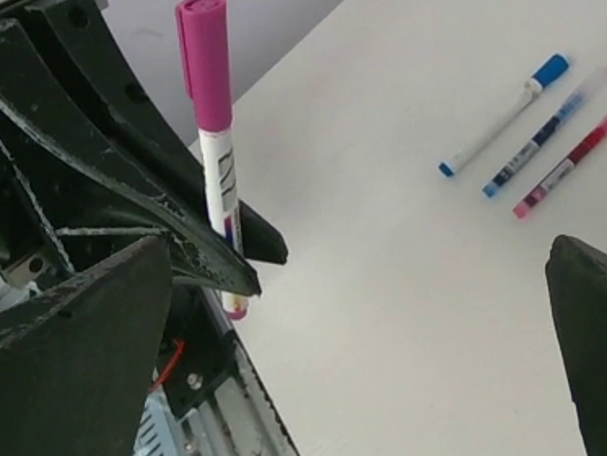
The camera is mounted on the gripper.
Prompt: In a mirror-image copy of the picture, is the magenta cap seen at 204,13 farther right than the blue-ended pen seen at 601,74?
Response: yes

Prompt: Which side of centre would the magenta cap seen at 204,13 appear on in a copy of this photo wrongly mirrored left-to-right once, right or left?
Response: right

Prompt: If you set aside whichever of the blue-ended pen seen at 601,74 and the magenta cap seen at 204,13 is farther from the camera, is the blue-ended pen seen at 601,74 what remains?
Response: no

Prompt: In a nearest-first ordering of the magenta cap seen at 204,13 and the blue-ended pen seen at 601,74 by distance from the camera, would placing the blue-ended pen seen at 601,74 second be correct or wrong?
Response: correct

